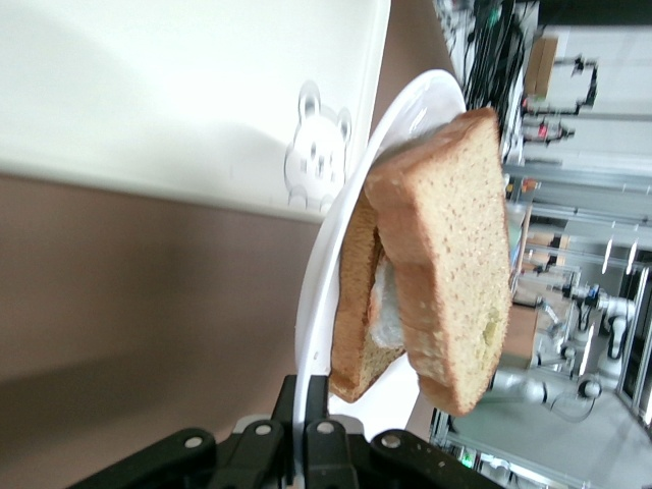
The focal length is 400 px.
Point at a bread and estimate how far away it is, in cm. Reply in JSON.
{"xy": [435, 196], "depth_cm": 15.2}
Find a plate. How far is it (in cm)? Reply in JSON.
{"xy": [431, 101], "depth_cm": 17.7}
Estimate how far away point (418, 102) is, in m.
0.168
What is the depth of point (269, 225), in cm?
31.2
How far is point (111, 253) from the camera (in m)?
0.197
